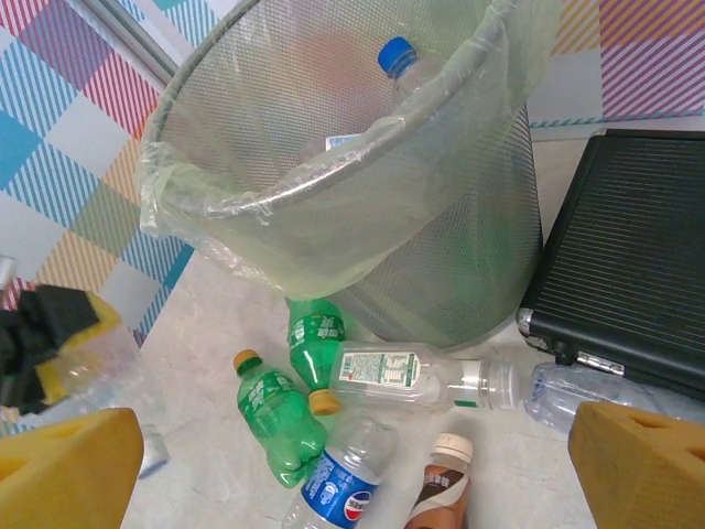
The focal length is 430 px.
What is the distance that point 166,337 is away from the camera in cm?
64.6

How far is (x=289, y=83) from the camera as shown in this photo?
397mm

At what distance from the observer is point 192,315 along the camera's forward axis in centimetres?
64.2

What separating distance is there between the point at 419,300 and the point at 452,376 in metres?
0.087

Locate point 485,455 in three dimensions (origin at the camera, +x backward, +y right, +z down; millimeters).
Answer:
(-364, 116, 160)

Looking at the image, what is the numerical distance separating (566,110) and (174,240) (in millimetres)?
631

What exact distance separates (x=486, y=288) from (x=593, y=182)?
13.7cm

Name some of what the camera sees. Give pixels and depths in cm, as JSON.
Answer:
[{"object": "flat black case", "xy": [628, 254], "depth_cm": 32.5}]

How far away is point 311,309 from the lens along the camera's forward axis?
460 mm

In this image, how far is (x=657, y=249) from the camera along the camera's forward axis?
317 mm

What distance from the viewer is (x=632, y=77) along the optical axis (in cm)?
43.1

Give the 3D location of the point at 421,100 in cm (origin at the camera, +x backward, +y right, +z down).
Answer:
(-18.3, 3.1, -7.0)

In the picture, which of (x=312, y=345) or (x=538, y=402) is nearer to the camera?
(x=538, y=402)

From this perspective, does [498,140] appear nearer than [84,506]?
No

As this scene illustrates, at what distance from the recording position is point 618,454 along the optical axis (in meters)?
0.078

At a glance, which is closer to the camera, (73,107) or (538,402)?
(538,402)

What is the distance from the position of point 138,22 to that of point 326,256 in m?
0.605

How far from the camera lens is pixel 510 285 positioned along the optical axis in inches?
14.16
